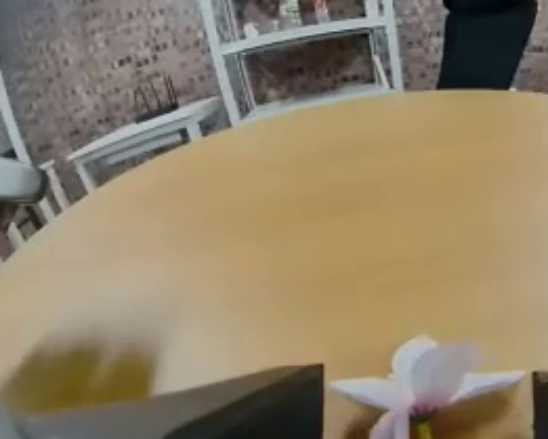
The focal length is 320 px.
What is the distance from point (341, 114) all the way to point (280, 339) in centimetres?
51.0

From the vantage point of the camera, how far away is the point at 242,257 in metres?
0.244

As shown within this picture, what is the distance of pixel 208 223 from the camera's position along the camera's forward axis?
1.056 ft

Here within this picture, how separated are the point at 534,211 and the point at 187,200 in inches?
14.39

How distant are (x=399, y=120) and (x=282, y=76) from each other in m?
1.926

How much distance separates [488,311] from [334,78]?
2.263 meters

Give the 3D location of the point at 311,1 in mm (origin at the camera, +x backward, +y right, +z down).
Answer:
(-1908, 133, -1425)

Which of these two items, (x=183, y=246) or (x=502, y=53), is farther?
(x=502, y=53)

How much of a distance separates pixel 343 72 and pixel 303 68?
0.902 feet

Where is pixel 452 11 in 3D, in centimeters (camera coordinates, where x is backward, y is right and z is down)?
(-90.7, 57.2, -78.5)

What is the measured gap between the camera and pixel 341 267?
19.0 cm

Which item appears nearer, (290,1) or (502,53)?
(502,53)

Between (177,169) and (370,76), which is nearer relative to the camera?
(177,169)

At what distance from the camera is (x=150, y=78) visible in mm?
2322

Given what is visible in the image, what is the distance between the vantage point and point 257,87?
7.331 feet

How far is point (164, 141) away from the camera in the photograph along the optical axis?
1740 mm

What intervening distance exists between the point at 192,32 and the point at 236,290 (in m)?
2.384

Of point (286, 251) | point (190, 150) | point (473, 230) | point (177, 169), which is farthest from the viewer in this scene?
point (190, 150)

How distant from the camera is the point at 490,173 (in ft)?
0.719

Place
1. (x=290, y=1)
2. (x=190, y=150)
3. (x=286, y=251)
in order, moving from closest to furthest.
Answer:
(x=286, y=251) → (x=190, y=150) → (x=290, y=1)

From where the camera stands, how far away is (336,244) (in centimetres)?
21.2

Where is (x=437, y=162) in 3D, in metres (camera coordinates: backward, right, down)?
(-0.271, 0.151, -0.056)

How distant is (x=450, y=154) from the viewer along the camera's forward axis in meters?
0.280
